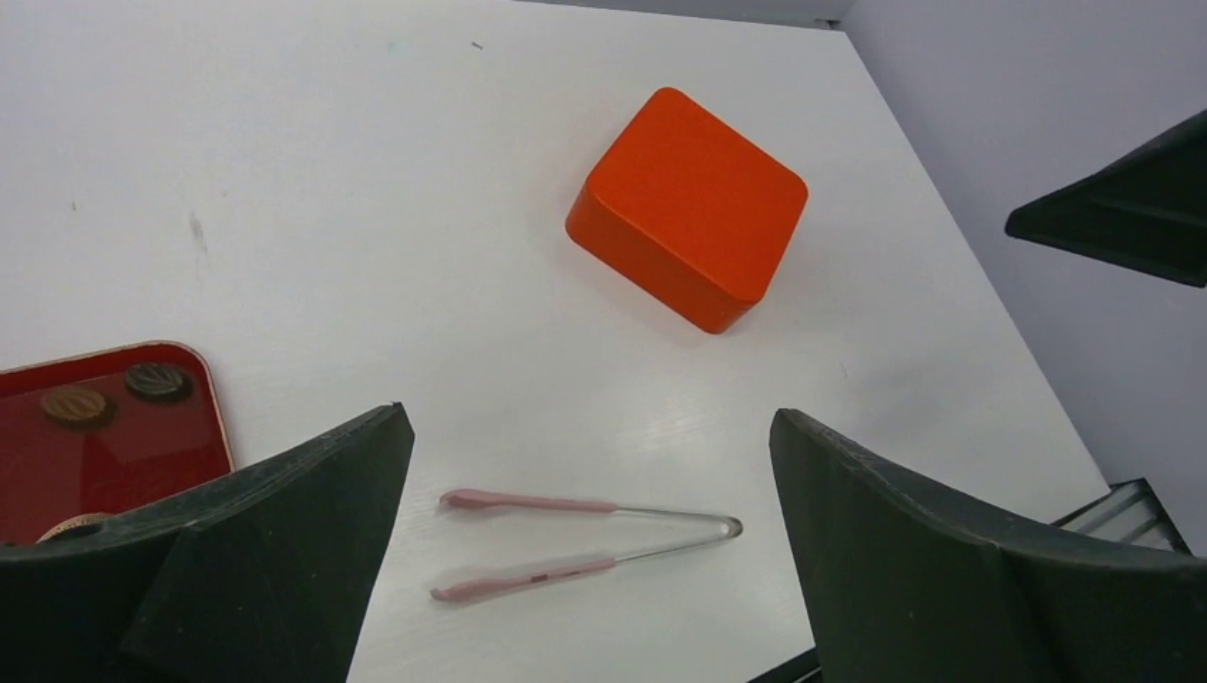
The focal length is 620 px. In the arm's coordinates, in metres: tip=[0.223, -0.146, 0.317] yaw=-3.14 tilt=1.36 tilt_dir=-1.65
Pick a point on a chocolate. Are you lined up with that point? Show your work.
Chocolate: at (157, 383)
Where the gripper would land if lowered vertically: (444, 566)
Offset right in the image ≈ -0.192 m
Offset up in the image ≈ 0.096 m
Image right, in the arm's axes = (cos(yaw), sin(yaw)) = (cos(-3.14), sin(-3.14)) = (-1.000, -0.002)
Image up, in the arm's axes = (-sin(yaw), cos(yaw)) = (0.002, -1.000)
Move = offset right × image right + offset up × image up = -0.192 × (-1.000, -0.002) + 0.096 × (0.002, -1.000) = (0.192, -0.096) m
Target = tip + move = (0.223, -0.146) + (0.192, -0.096) = (0.415, -0.242) m
Length of the move = √(0.192² + (-0.096)²) = 0.215 m
Lined up (within 0.02 m)? 0.215 ≥ 0.02, so no
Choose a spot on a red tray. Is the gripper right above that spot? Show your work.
Red tray: at (107, 463)
Where the gripper would land if lowered vertically: (444, 566)
Offset right in the image ≈ -0.206 m
Offset up in the image ≈ 0.046 m
Image right, in the arm's axes = (cos(yaw), sin(yaw)) = (cos(-3.14), sin(-3.14)) = (-1.000, -0.002)
Image up, in the arm's axes = (-sin(yaw), cos(yaw)) = (0.002, -1.000)
Move = offset right × image right + offset up × image up = -0.206 × (-1.000, -0.002) + 0.046 × (0.002, -1.000) = (0.206, -0.046) m
Target = tip + move = (0.223, -0.146) + (0.206, -0.046) = (0.429, -0.192) m
Length of the move = √(0.206² + (-0.046)²) = 0.211 m
Lined up (within 0.02 m)? 0.211 ≥ 0.02, so no
